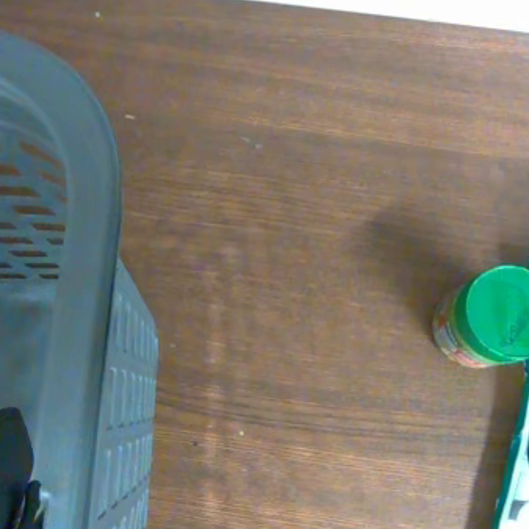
If this photo were printed as a transparency, would the jar appear on the left or right when viewed face-up? right
If this image were projected onto a see-through screen, is the jar on the right or left for viewers on the projector's side? right
